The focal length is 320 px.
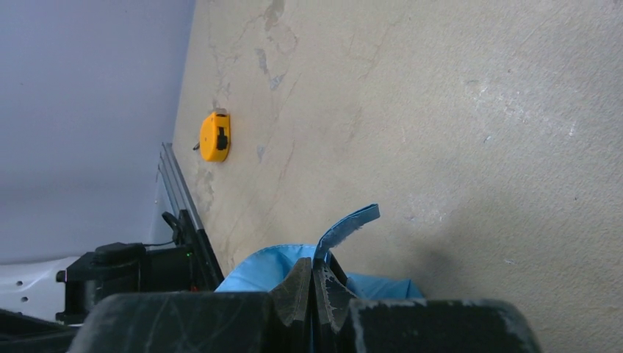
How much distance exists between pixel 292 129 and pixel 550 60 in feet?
0.625

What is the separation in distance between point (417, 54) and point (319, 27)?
104mm

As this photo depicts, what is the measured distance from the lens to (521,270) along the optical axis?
0.135 m

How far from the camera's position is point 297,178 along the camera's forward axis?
0.893 feet

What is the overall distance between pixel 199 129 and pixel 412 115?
0.392 m

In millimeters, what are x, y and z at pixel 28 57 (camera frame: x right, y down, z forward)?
(-428, -182, 467)

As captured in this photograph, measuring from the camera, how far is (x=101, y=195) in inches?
25.23

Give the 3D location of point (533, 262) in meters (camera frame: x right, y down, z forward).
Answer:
(0.090, 0.034, 0.131)

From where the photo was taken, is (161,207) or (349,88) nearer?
(349,88)

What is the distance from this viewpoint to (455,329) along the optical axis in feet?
0.125

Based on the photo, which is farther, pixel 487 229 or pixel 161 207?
pixel 161 207

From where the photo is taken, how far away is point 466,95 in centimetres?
15.5

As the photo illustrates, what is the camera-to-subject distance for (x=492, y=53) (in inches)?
5.71

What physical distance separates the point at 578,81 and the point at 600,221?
0.053 meters

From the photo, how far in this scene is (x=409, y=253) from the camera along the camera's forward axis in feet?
0.592

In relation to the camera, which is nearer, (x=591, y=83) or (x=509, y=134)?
(x=591, y=83)

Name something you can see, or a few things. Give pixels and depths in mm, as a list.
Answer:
- small orange tape measure (214,135): 380 mm

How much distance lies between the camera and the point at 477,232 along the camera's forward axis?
14.9cm
